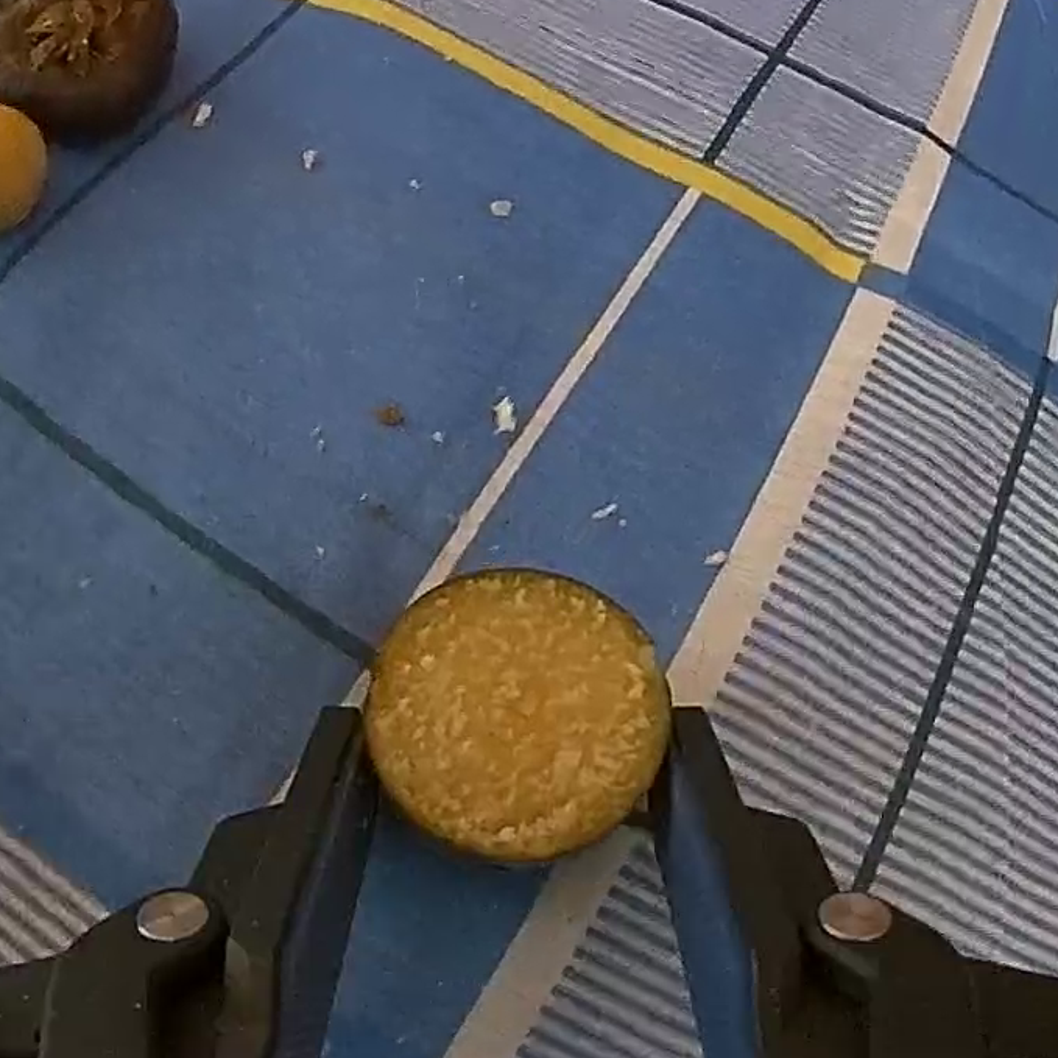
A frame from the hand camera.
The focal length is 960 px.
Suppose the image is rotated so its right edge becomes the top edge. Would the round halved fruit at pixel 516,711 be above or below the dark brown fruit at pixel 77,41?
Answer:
Above
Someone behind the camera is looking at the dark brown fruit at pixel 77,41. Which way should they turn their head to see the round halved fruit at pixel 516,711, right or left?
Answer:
Right
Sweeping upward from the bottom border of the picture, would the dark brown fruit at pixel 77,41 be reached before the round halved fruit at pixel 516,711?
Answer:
No
